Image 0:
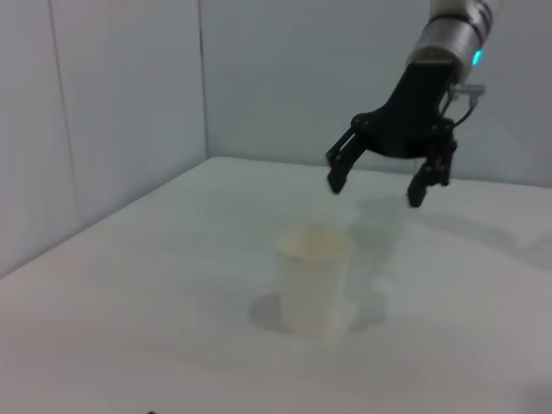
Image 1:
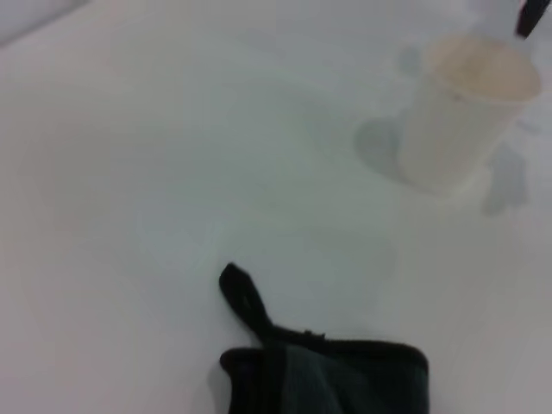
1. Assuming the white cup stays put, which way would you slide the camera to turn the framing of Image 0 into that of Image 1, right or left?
left
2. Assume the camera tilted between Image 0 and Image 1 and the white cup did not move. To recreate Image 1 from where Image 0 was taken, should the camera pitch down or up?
down
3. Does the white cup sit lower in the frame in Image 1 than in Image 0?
no
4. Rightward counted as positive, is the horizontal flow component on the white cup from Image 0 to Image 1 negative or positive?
positive
